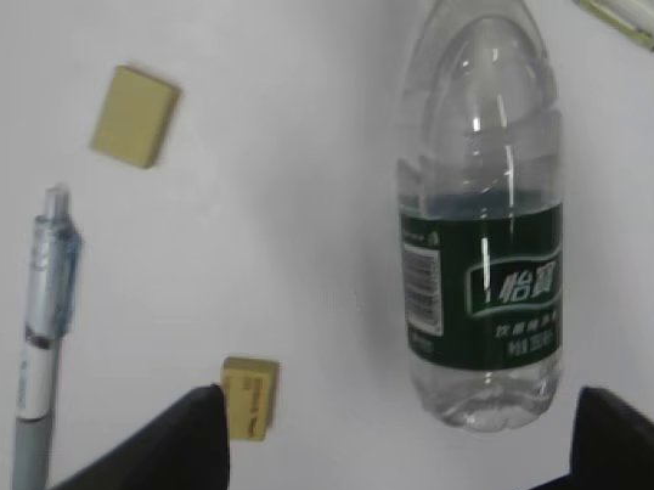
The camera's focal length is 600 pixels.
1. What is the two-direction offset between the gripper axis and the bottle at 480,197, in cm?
Right by 2.8 centimeters, then up by 2.5 centimeters
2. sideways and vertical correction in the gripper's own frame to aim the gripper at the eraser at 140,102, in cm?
Left by 9.1 centimeters, then up by 5.1 centimeters
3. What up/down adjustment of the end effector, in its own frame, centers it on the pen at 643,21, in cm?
Up by 7.9 centimeters
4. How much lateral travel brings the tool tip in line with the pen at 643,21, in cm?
Right by 9.6 centimeters
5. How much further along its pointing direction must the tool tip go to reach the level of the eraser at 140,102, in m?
About 0.121 meters
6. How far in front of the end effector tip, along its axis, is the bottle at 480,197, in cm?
About 9.1 centimeters
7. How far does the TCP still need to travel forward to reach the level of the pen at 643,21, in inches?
About 6.0 inches
